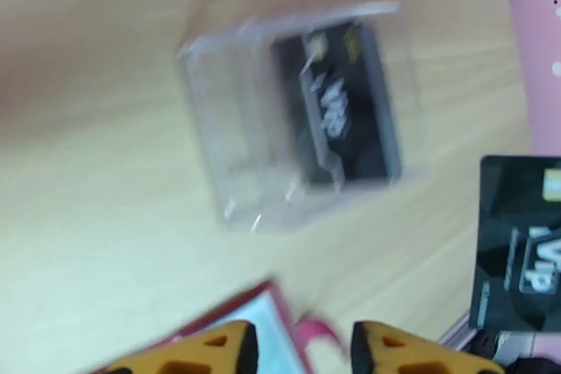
How far off are the gripper fingertips from the black VIP card located at [550, 211]? I need it in mm.
Measured from the fingertips, the black VIP card located at [550, 211] is 89 millimeters away.
